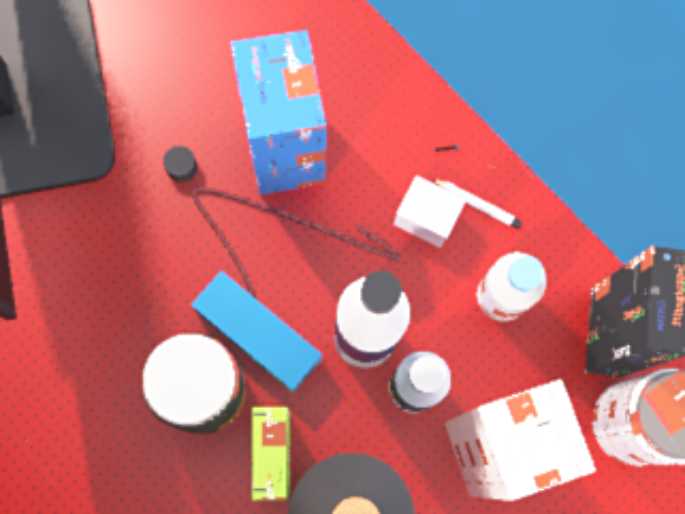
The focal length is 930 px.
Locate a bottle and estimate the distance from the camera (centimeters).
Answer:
(419, 382), 78.7 centimeters

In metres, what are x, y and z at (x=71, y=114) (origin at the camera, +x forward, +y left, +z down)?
(0.943, 0.271, -0.143)

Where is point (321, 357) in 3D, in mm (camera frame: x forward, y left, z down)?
(878, 19, 94)

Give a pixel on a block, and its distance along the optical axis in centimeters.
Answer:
[257,331], 87.0 centimeters

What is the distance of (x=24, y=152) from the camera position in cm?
93.3

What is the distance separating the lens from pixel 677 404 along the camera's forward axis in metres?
0.77

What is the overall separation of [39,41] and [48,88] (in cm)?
5.3

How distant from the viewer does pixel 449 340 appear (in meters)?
0.91

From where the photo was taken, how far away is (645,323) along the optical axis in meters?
0.75

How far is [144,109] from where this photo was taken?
3.140ft

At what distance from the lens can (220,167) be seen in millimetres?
945

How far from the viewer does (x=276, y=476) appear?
0.79 meters

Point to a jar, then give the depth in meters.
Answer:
(195, 384), 0.787 meters

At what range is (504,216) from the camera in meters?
0.93
